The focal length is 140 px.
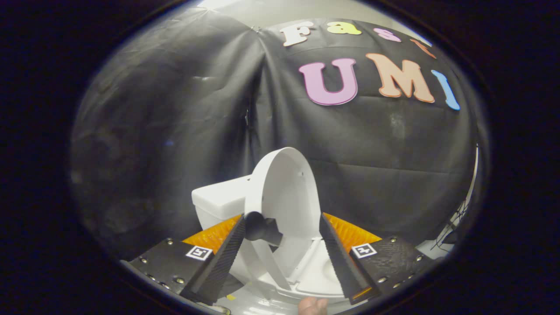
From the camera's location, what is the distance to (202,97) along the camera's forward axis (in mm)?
479

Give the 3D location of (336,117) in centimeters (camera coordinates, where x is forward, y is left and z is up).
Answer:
(62.7, -25.1, 25.5)

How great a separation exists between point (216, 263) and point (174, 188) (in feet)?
1.636

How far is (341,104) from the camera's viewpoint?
1.981ft

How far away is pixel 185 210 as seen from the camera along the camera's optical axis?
0.425 metres

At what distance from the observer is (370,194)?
0.573 m

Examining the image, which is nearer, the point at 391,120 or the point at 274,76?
the point at 391,120

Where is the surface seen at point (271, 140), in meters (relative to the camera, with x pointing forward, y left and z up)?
(0.703, 0.062, 0.129)

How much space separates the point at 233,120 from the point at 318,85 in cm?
48.6

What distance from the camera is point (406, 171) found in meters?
0.479

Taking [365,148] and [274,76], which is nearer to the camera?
[365,148]

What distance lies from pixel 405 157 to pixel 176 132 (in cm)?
95.7

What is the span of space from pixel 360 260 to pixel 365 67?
86.4 centimetres

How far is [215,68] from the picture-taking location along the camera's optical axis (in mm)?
513

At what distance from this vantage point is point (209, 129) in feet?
1.644

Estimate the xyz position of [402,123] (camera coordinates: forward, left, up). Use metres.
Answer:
(0.465, -0.540, 0.208)

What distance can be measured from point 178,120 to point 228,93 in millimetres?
273

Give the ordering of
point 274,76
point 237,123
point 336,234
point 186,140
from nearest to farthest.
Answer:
point 336,234, point 186,140, point 237,123, point 274,76

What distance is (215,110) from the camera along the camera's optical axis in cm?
51.6

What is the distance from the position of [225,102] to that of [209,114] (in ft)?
0.341

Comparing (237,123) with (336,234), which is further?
(237,123)

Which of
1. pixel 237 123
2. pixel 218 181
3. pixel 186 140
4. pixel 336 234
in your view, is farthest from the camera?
pixel 237 123

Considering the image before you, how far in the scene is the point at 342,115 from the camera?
610 mm
